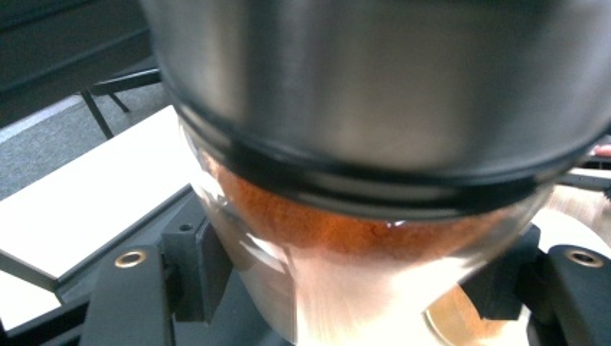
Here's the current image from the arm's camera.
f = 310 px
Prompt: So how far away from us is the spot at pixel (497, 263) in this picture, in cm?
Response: 7.2 centimetres

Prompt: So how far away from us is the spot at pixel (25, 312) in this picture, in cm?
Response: 26.8 centimetres

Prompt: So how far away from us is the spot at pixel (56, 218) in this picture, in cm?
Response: 31.5 centimetres

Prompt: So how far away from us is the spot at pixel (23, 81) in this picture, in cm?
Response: 16.0 centimetres

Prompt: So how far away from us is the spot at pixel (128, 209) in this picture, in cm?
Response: 32.3 centimetres

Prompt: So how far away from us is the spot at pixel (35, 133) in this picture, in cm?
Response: 138.8 centimetres

